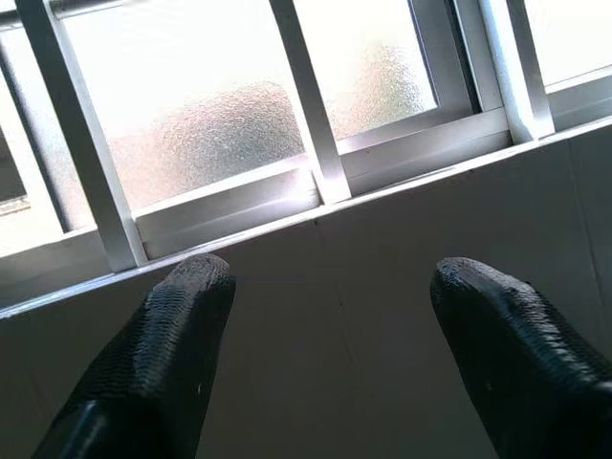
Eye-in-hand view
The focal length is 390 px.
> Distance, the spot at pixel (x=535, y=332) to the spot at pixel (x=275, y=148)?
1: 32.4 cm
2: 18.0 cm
1
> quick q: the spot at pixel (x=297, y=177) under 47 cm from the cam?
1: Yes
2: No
1
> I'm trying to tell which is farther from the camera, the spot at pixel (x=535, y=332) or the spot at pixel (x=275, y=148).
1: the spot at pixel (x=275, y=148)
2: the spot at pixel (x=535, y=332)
1
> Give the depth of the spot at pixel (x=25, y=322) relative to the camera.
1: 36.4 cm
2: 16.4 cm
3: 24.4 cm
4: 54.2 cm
3
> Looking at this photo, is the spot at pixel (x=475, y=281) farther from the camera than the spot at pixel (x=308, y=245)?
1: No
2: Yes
1
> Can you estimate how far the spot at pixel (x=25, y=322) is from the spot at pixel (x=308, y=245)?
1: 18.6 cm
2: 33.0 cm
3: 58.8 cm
1
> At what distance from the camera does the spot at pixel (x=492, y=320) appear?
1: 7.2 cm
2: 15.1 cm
1
